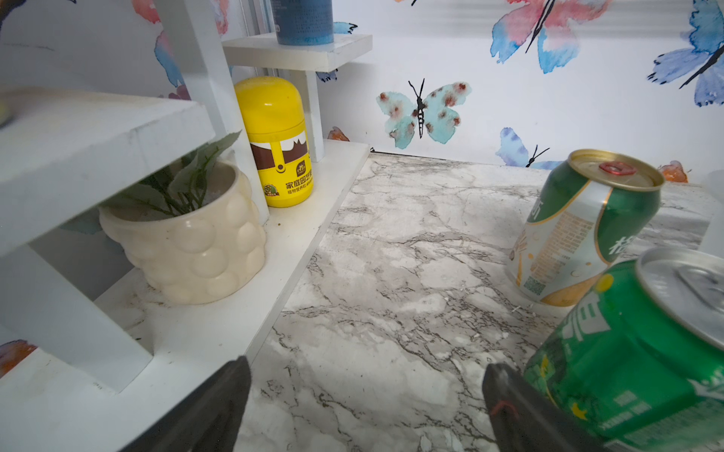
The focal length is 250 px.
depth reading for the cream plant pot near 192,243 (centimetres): 17
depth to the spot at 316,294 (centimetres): 23
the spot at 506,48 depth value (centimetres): 36
